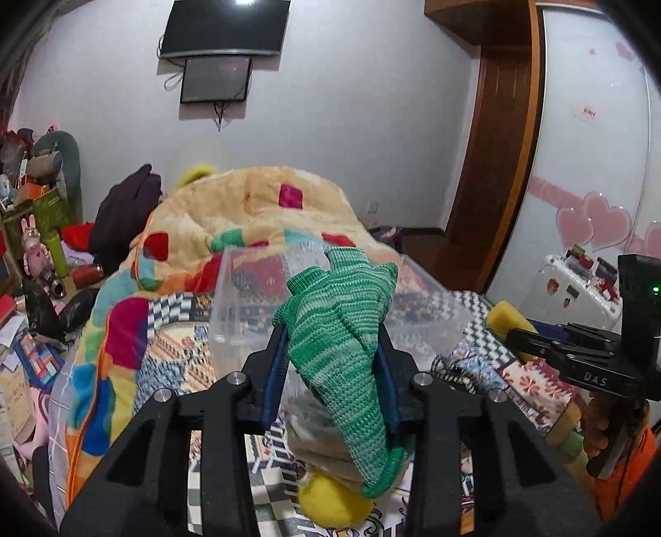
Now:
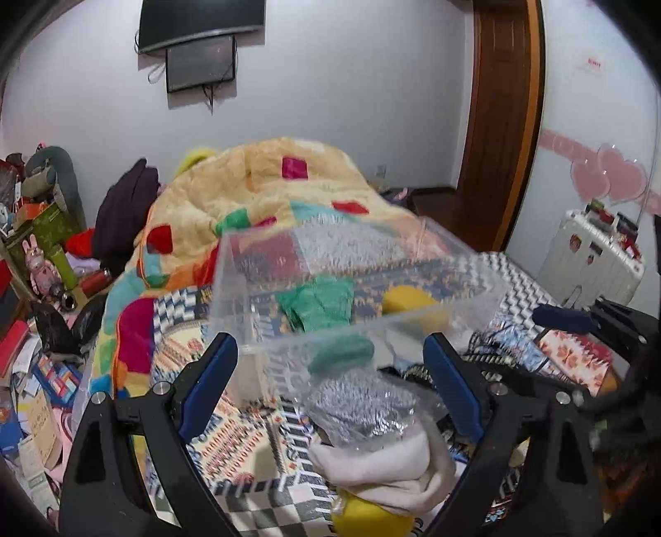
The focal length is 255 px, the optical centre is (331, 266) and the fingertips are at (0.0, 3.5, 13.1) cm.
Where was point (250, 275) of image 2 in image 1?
[242, 289]
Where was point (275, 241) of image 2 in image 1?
[266, 262]
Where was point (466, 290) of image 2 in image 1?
[435, 321]
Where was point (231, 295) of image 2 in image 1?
[226, 303]
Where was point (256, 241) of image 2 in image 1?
[248, 260]
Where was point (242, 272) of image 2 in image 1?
[235, 285]
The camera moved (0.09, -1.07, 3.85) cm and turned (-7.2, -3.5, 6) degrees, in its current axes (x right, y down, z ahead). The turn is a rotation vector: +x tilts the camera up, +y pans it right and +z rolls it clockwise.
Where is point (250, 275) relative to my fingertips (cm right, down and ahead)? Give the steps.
Match in image 1: (242, 289)
Lens distortion: too large to triangulate
Depth by eye: about 29.3 cm
Right of the camera: about -9.7 cm
Down from the camera: about 1.0 cm
Offset = (right, down, depth) - fingertips = (-9.7, 1.0, 29.3) - (0.0, 3.5, 13.1) = (-9.7, -2.5, 16.2) cm
Between the fingers? no
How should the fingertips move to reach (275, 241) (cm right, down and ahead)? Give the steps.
Match in image 1: (266, 262)
Lens distortion: small
Corrected for the turn = (266, 262) rotated by (7.2, 3.5, -6) degrees = (280, 236)
Parallax in x = 280 - 275 = 5 px, too small to triangulate
Depth by eye: about 28.9 cm
Right of the camera: about -6.5 cm
Down from the camera: about -3.0 cm
Offset = (right, down, depth) - fingertips = (-6.5, -3.0, 28.9) - (0.0, 3.5, 13.1) = (-6.5, -6.5, 15.8) cm
Between the fingers? no
